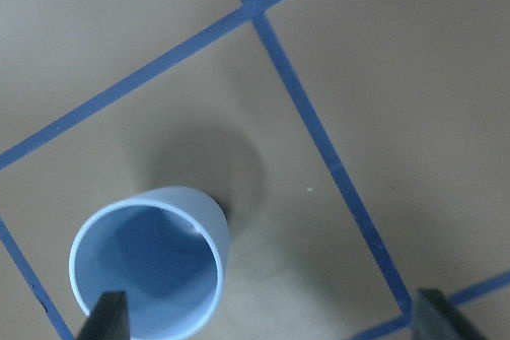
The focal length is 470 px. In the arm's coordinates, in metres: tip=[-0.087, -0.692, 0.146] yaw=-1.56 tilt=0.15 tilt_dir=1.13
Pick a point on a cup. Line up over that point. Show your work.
Cup: at (156, 246)
Where the gripper would land: (290, 211)
Gap right in the image ≈ -0.089 m
Gap up in the image ≈ -0.024 m
Image right, in the arm's axes = (cos(yaw), sin(yaw)) = (cos(-1.56), sin(-1.56)) = (0.011, -1.000)
Image up, in the arm's axes = (-sin(yaw), cos(yaw)) = (1.000, 0.011)
Move = gap right × image right + gap up × image up = -0.089 × (0.011, -1.000) + (-0.024) × (1.000, 0.011) = (-0.025, 0.089) m
Target = tip + move = (-0.087, -0.692) + (-0.025, 0.089) = (-0.112, -0.603) m
Length of the move = √((-0.025)² + 0.089²) = 0.092 m
Lined up before moving (within 0.02 m)? 0.092 ≥ 0.02, so no
